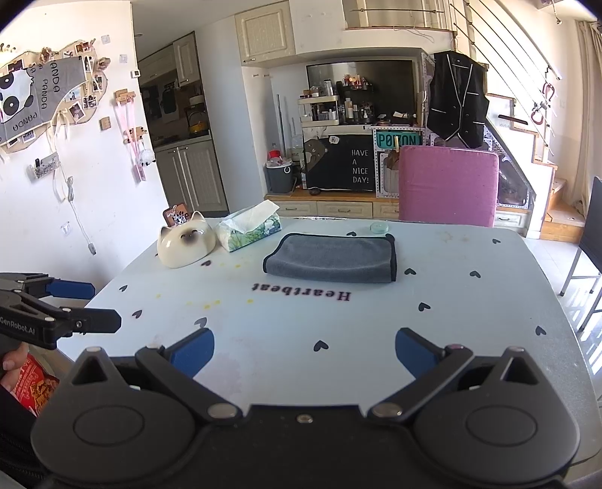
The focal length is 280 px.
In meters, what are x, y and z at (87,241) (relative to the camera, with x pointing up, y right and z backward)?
(0.089, -1.001, -0.993)

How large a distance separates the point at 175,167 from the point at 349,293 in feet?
9.05

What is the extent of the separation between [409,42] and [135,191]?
2.00 meters

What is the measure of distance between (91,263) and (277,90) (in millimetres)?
2252

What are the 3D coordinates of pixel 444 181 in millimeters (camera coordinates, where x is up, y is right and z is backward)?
(559, 969, -1741)

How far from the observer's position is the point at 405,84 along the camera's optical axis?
1.99 metres

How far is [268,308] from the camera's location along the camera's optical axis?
56.0 centimetres

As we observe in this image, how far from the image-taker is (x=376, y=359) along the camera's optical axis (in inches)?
16.73

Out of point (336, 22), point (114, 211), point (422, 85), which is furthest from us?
point (422, 85)

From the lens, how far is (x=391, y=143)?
1.94 m

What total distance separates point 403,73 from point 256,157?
1.53 meters

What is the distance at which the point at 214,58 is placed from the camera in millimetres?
1857

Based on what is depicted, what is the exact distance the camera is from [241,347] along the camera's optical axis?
48.2 centimetres

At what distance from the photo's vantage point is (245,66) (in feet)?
6.21

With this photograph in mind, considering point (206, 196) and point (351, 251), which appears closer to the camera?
point (351, 251)

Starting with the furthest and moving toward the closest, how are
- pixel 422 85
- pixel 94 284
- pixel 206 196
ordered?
pixel 206 196 → pixel 422 85 → pixel 94 284

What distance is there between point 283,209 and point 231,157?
697 mm

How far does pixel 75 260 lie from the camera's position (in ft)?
3.04

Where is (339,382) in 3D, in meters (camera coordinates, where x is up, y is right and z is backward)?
(-0.186, 0.050, -0.399)

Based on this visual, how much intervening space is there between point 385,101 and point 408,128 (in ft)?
1.55

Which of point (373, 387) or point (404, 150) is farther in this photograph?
point (404, 150)

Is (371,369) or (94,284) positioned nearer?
(371,369)

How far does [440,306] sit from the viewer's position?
50.2 centimetres
